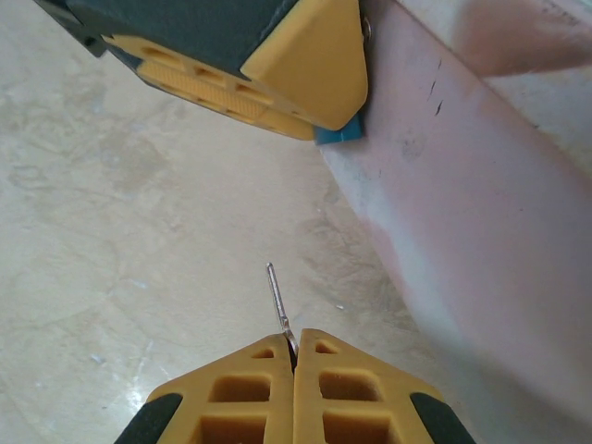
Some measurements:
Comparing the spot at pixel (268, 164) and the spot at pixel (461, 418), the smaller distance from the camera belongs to the spot at pixel (461, 418).
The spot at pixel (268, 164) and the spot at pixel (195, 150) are 5.9 centimeters apart.
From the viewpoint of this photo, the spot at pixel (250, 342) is 19.7 centimeters away.
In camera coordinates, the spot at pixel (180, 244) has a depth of 23.2 centimeters.
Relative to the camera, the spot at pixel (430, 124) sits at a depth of 9.3 centimeters.
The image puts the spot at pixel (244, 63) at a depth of 8.4 centimeters.
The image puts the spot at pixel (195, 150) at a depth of 26.4 centimeters.
